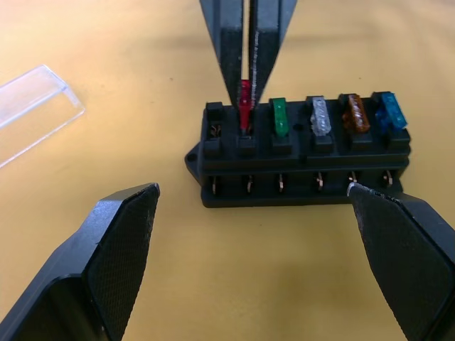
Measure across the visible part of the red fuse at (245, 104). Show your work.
True size: about 2.2 cm
Opposite edges: (245, 79), (245, 130)
Apparent size = 130 - 79 = 51 px
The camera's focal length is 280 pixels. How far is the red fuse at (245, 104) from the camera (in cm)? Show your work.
Distance = focal length * true size / apparent size = 280 * 2.2 / 51 = 12.1 cm
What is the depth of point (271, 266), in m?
0.128
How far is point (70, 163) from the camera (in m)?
0.175
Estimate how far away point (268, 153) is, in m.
0.126
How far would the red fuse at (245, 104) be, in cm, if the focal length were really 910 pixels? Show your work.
Distance = focal length * true size / apparent size = 910 * 2.2 / 51 = 39.3 cm
